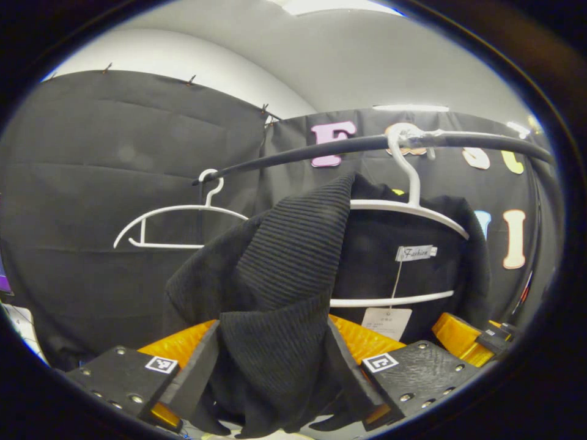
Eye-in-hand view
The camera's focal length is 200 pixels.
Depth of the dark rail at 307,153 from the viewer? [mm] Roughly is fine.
244mm

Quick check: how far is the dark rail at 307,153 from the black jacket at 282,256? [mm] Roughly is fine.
183mm

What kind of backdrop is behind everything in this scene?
The scene is set in front of black fabric sheets decorated with colorful letters, with a pale ceiling above.

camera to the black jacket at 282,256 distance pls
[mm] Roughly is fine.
112mm

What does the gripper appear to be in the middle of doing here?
It seems to be handling a dark garment on a white hanger, either hanging it up or taking it down.

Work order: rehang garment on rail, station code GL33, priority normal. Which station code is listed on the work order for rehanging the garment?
The station code listed is GL33.

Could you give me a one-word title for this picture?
Wardrobe

